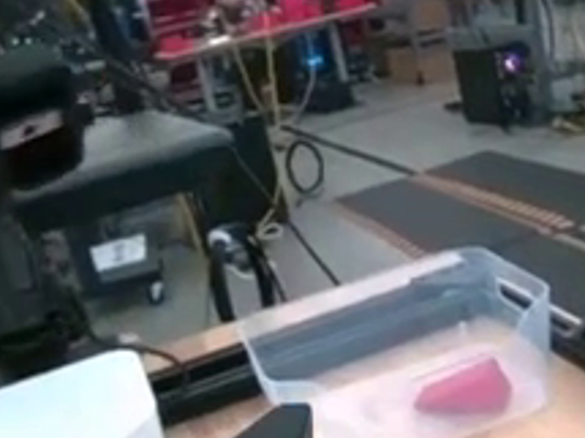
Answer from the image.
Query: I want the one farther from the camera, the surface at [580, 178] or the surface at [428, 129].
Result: surface at [428, 129]
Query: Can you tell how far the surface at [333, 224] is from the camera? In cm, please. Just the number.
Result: 417
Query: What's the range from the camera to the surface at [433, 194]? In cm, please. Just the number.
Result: 423
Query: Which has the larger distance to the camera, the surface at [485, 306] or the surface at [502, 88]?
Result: surface at [502, 88]
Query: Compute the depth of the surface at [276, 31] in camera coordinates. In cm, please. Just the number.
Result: 528
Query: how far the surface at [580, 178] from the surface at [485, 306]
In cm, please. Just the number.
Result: 350
